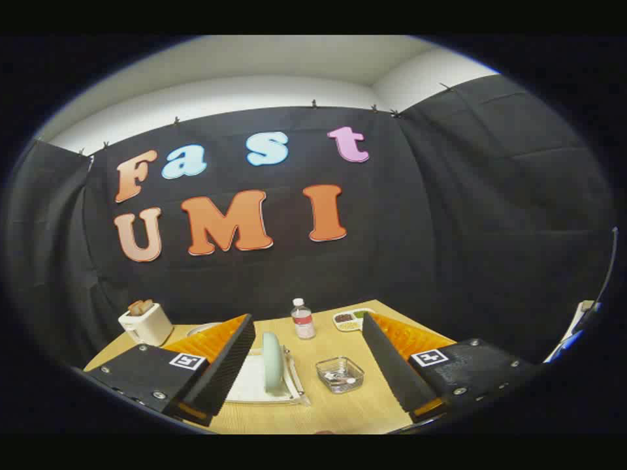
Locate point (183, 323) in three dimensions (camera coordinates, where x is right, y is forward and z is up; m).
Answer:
(-0.535, 0.699, -0.419)

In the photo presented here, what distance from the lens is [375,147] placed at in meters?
0.874

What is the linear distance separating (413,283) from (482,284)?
34.2 cm

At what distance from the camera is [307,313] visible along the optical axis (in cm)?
57.9

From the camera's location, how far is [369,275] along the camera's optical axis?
858 millimetres

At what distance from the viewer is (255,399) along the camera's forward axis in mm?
305

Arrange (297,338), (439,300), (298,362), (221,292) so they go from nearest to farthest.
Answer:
(298,362) → (297,338) → (221,292) → (439,300)

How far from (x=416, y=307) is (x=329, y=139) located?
97.7 centimetres

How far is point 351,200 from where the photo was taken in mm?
844

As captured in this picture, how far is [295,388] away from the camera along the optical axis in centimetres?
29.7

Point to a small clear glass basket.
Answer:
(341, 375)

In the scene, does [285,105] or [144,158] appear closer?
[144,158]

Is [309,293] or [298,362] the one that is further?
[309,293]

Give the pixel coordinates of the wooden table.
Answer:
(327,407)

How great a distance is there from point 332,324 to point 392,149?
0.907 m

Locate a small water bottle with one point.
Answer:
(303, 318)

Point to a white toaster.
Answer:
(145, 322)

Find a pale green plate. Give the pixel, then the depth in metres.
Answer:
[272,361], 0.296 metres

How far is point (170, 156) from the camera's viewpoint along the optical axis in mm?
694

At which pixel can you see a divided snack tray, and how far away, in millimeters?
[353,320], 694 millimeters

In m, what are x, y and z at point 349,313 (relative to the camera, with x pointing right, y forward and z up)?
(0.138, 0.750, -0.338)

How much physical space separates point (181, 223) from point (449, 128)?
4.020 ft

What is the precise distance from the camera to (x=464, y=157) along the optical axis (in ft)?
2.259
